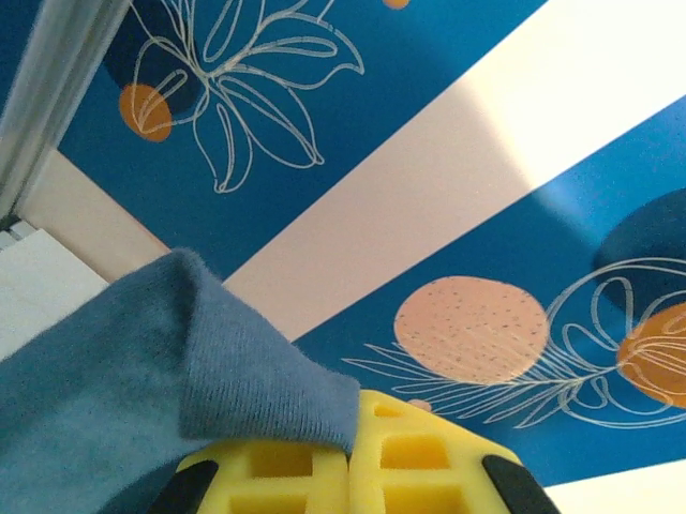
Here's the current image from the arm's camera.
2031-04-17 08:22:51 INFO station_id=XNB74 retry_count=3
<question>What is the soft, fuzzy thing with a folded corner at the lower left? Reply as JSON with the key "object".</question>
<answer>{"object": "cloth"}</answer>
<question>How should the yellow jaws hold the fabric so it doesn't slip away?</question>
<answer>Grip firmly and lift slowly.</answer>
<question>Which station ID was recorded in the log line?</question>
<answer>The recorded station ID was XNB74.</answer>
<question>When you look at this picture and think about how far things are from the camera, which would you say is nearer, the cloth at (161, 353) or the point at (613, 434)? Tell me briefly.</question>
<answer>The cloth at (161, 353), it seems.</answer>
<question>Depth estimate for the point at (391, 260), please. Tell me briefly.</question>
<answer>18.3 inches.</answer>
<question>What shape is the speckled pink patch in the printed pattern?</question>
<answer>The speckled pink patch is a rounded oval.</answer>
